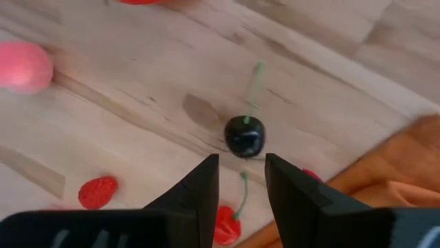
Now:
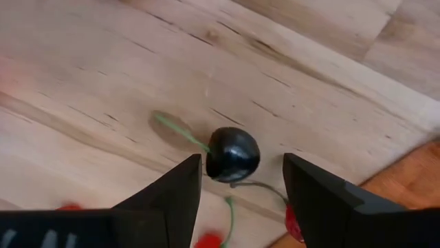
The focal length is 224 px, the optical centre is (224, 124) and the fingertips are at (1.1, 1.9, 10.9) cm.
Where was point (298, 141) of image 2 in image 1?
[301, 122]
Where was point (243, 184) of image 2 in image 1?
[255, 159]
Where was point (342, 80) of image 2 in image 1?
[338, 74]
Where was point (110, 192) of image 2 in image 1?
[143, 165]
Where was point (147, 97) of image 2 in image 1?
[183, 84]
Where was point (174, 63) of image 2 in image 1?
[208, 57]
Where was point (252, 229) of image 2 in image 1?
[260, 202]
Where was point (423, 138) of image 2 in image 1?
[405, 123]
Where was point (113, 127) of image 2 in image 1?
[153, 108]
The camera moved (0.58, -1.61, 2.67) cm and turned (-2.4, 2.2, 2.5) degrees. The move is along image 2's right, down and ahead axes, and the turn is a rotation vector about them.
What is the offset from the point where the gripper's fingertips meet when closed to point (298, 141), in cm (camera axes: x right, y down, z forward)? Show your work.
Match in image 1: (301, 122)
Lens distortion: small
Corrected for the turn = (301, 122) rotated by (2.4, -2.2, -2.5) degrees = (291, 110)
Disparity in y = 110 - 141 = -31 px
Pixels from centre = 110 - 124 = -14 px
Depth = (focal length · move down - pixels from centre · move ahead) / disparity = (224 · (-1.61) - (-14) · 2.67) / (-31) = (-360.64 - (-37.38)) / (-31) = -323.26 / (-31) = 10.4 cm
Right of the camera = (x - centre x) · depth / focal length = (298 - 224) · 10.4 / 224 = 3.4 cm
Down from the camera = (y - centre y) · depth / focal length = (141 - 124) · 10.4 / 224 = 0.8 cm
From the fingertips = (right, down, depth) - fingertips = (3.4, 0.8, 10.4) - (1.1, 1.9, 10.9) = (2.3, -1.1, -0.5) cm
Would closing now pinch that exact spot? maybe
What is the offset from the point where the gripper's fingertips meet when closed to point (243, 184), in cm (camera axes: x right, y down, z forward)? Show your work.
Match in image 1: (255, 159)
Lens distortion: small
Corrected for the turn = (255, 159) rotated by (2.4, -2.2, -2.5) degrees = (247, 148)
Disparity in y = 148 - 184 = -36 px
Pixels from centre = 148 - 124 = 24 px
Depth = (focal length · move down - pixels from centre · move ahead) / disparity = (224 · (-1.61) - 24 · 2.67) / (-36) = (-360.64 - 64.08) / (-36) = -424.72 / (-36) = 11.8 cm
Right of the camera = (x - centre x) · depth / focal length = (243 - 224) · 11.8 / 224 = 1.0 cm
Down from the camera = (y - centre y) · depth / focal length = (184 - 124) · 11.8 / 224 = 3.2 cm
From the fingertips = (right, down, depth) - fingertips = (1.0, 3.2, 11.8) - (1.1, 1.9, 10.9) = (-0.1, 1.3, 0.9) cm
Would closing now pinch that exact spot? maybe
